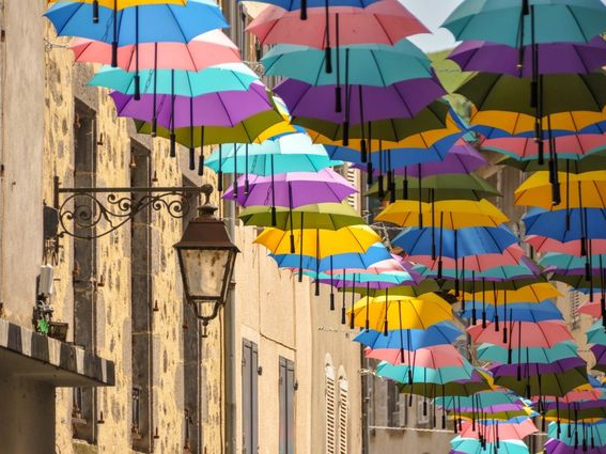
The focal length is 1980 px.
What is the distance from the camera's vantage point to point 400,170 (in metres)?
16.4

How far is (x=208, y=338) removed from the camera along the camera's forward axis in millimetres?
22399

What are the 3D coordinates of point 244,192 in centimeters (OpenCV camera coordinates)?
(-51, -30, 1725)

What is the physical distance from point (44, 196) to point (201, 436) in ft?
24.3

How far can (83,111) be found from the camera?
16.7 metres

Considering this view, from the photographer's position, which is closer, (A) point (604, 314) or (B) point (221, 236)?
(B) point (221, 236)

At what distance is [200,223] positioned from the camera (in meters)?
13.8

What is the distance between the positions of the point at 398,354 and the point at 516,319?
216 cm

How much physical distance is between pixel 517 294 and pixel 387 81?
33.0ft

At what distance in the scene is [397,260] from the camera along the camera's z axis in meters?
21.7

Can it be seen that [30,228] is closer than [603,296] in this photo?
Yes

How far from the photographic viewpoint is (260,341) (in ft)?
86.4

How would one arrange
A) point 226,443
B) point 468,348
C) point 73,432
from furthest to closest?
point 468,348 → point 226,443 → point 73,432

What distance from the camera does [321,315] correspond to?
33811 millimetres

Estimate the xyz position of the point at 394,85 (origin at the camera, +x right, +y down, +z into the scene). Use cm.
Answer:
(63, -97, 1361)

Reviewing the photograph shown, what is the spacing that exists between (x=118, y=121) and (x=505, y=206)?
41122 mm

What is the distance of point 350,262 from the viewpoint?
20560 mm

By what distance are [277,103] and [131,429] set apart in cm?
447

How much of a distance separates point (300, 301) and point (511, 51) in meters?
18.0

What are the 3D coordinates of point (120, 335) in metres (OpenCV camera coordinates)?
(-1.63, 0.97, 17.70)

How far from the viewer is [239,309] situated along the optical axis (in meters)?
24.3

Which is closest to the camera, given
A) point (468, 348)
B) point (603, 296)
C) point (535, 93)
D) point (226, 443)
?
point (535, 93)

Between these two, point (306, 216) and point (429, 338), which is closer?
point (306, 216)
